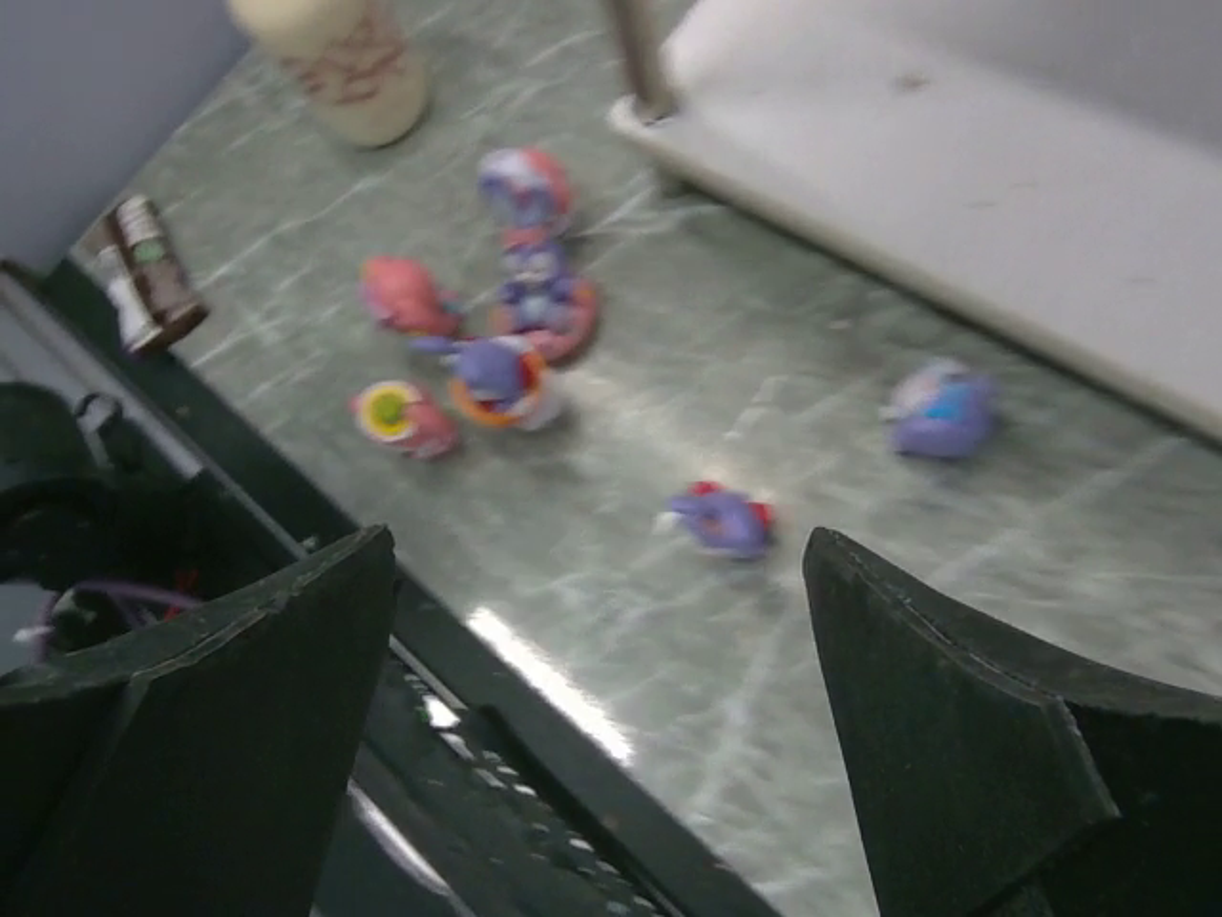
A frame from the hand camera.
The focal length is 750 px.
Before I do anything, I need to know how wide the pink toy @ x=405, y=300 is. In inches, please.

1.6in

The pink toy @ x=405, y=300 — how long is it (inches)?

2.3in

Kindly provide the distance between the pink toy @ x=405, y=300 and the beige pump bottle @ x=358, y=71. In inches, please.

6.5in

